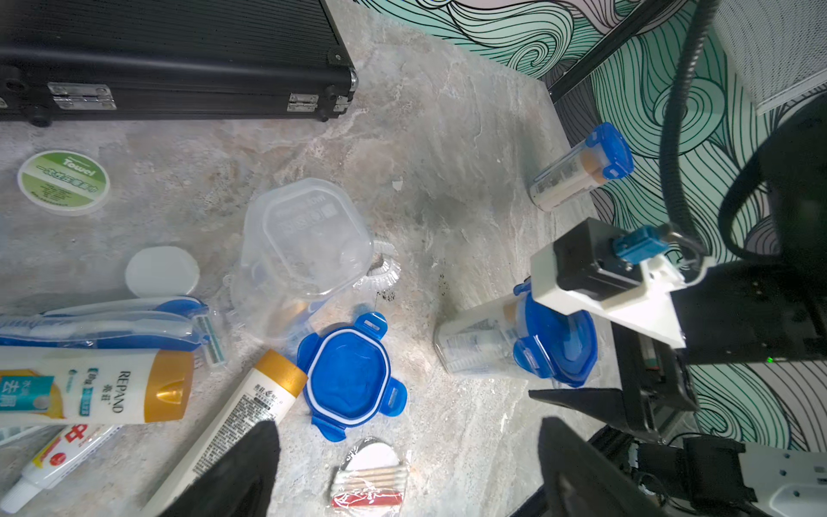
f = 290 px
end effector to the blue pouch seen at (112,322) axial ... 9.2cm
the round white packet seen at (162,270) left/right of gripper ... Left
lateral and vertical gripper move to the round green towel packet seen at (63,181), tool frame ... 26.1cm left, 4.2cm up
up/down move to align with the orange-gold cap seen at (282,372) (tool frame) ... 9.6cm down
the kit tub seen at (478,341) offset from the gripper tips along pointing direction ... 16.3cm
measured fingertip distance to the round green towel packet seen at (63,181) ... 30.8cm
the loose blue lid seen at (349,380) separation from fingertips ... 20.5cm
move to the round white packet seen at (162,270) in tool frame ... 19.7cm left, 2.2cm down, 14.4cm forward
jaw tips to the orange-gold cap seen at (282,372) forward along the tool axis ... 11.5cm
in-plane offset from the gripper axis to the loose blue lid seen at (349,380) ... 5.7cm left, 13.6cm down
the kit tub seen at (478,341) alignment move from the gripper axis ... 7.1cm right, 10.7cm down
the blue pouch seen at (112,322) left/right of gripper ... Left
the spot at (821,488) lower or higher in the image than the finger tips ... Lower
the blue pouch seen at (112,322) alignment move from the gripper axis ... 19.5cm left, 3.0cm down
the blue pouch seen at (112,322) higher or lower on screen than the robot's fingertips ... Higher
